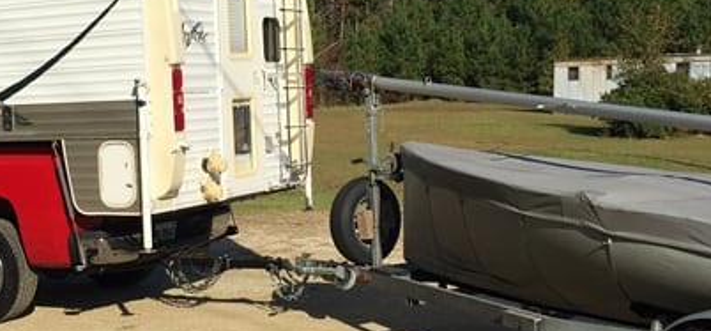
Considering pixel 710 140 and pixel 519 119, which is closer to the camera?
pixel 710 140

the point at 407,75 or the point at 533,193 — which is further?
the point at 407,75

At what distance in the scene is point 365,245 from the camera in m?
8.24

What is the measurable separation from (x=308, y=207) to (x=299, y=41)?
1.42m

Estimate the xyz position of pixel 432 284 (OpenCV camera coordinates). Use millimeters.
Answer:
(482, 752, 7205)

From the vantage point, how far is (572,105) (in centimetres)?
678

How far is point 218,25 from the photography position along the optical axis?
8.63m

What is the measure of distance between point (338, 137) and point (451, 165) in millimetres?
25930

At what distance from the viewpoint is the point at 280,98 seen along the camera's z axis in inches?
368

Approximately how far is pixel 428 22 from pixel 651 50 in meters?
19.0

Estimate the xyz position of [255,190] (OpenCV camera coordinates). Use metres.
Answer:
(-0.80, 0.20, 8.97)

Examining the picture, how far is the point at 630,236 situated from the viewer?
18.9 feet

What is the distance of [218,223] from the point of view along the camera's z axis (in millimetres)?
9137

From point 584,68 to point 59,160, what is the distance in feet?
131

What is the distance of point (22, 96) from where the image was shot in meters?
8.17

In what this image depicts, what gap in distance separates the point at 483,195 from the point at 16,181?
12.0 feet

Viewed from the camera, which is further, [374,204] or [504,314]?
[374,204]

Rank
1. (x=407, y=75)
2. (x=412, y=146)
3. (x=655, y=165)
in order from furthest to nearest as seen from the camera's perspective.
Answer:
(x=407, y=75) → (x=655, y=165) → (x=412, y=146)

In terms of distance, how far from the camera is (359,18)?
229 ft

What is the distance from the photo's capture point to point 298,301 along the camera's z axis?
30.4ft

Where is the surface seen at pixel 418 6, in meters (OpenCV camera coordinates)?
(3.31, -8.52, 60.62)

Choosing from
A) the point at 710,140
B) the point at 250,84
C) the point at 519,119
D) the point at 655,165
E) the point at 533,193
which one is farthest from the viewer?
the point at 519,119

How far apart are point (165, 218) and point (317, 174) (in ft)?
43.6
